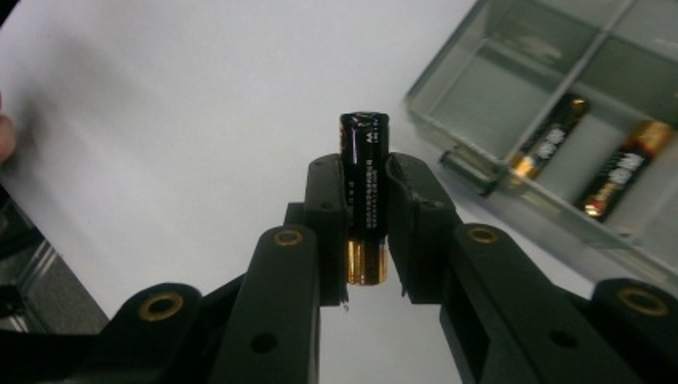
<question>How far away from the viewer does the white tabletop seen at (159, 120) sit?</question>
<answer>242 mm</answer>
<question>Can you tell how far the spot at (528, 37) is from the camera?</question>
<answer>160 mm</answer>
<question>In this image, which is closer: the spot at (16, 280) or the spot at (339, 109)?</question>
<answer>the spot at (339, 109)</answer>
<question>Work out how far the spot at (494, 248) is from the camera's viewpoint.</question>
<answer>69 mm</answer>
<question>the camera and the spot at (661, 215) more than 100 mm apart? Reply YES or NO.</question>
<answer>YES</answer>
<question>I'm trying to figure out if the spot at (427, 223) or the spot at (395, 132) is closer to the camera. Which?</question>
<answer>the spot at (427, 223)</answer>
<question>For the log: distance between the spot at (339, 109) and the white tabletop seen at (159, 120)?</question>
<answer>133 mm</answer>
